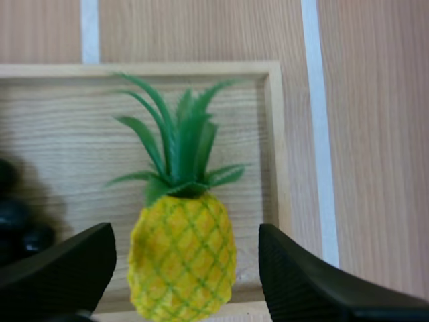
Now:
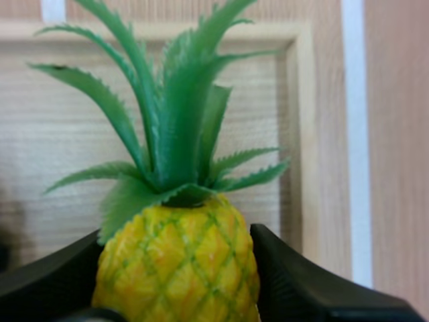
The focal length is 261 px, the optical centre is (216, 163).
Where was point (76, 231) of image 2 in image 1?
[105, 218]
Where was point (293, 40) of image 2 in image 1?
[267, 74]
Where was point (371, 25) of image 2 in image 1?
[328, 61]
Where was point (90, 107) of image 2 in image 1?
[118, 124]
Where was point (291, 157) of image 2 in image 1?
[269, 160]
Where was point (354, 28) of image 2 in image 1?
[315, 63]
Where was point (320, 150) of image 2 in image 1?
[293, 155]
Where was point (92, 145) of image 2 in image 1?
[119, 152]
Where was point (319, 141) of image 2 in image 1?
[292, 148]
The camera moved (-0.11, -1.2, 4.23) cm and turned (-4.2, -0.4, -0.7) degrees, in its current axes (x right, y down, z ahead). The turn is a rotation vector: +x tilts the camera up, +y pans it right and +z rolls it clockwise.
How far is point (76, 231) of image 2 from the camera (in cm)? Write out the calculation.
Match in image 1: (105, 218)
Lens distortion: small
Without the rotation = (105, 218) rotated by (4.2, 0.4, 0.7) degrees = (108, 197)
Disparity in y = 197 - 231 = -34 px
Pixels from centre = 197 - 163 = 34 px
Depth = (focal length · move down - pixels from centre · move ahead) / disparity = (261 · (-1.2) - 34 · 4.23) / (-34) = (-313.2 - 143.82) / (-34) = -457.02 / (-34) = 13.4 cm
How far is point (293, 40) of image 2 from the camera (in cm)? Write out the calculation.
Match in image 1: (267, 74)
Lens distortion: small
Without the rotation = (267, 74) rotated by (4.2, 0.4, 0.7) degrees = (272, 53)
Disparity in x = 272 - 293 = -21 px
Pixels from centre = 272 - 216 = 56 px
Depth = (focal length · move right - pixels from centre · move ahead) / disparity = (261 · (-0.11) - 56 · 4.23) / (-21) = (-28.71 - 236.88) / (-21) = -265.59 / (-21) = 12.6 cm
